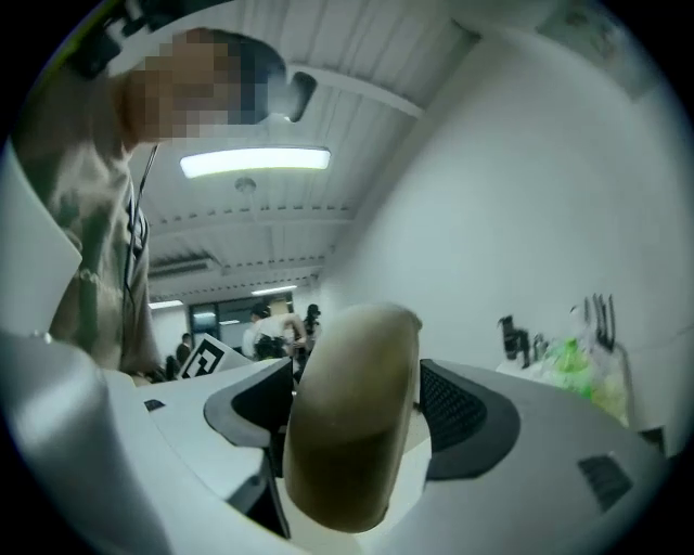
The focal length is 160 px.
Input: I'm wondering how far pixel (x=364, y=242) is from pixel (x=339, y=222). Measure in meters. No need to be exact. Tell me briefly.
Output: approx 0.5 metres
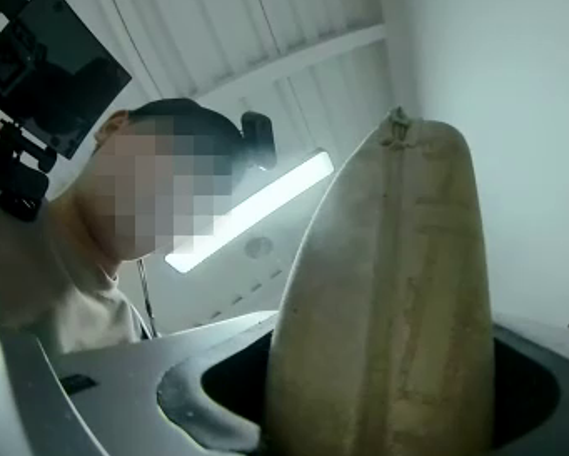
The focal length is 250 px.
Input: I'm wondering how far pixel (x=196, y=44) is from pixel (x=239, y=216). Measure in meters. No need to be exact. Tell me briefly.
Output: approx 1.0 metres
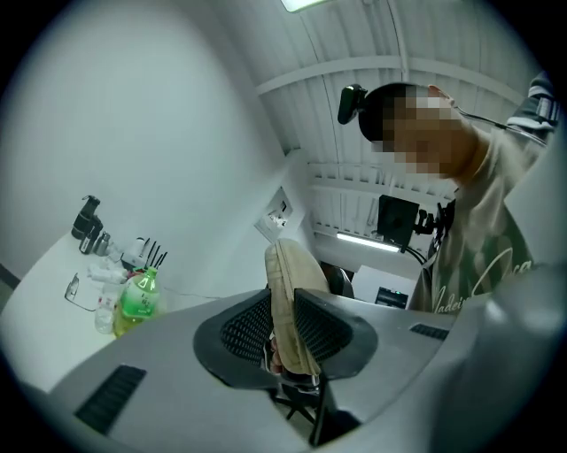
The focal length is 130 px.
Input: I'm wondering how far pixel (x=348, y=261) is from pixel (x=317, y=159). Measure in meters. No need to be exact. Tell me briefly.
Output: approx 3.0 metres
